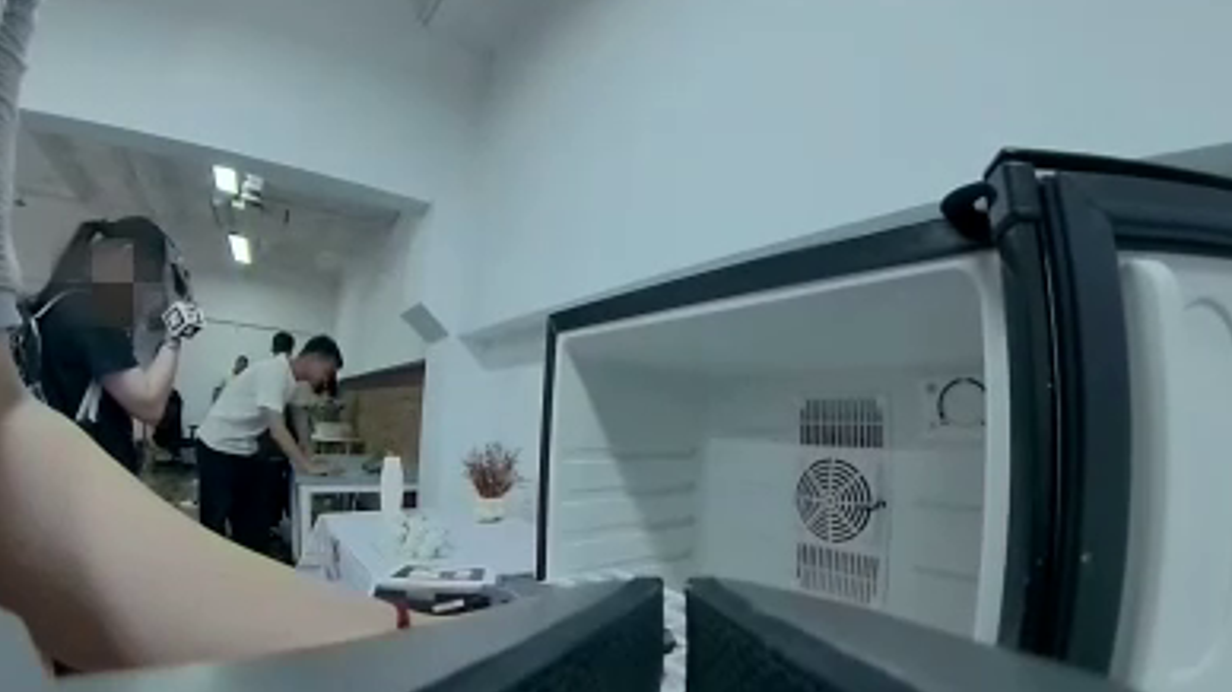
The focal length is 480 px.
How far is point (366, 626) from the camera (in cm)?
16.9
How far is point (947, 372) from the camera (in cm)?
37.9
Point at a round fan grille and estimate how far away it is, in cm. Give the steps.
Position in the image: (836, 499)
Edges: (804, 471), (863, 529)
Size in the image = sqrt((863 - 804)^2 + (529 - 471)^2) = 83 px
True size: about 8.1 cm
Depth = focal length * true size / size in the image = 480 * 8.1 / 83 = 46.8 cm
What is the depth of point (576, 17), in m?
1.666
